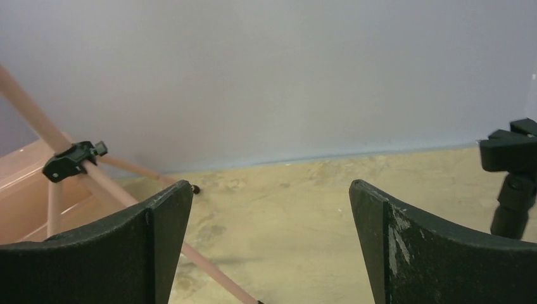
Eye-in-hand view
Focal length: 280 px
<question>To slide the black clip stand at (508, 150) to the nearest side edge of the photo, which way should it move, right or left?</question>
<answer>right</answer>
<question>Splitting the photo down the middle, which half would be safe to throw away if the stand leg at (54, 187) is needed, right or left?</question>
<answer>right</answer>
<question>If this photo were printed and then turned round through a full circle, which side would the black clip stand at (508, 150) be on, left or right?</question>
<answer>right</answer>
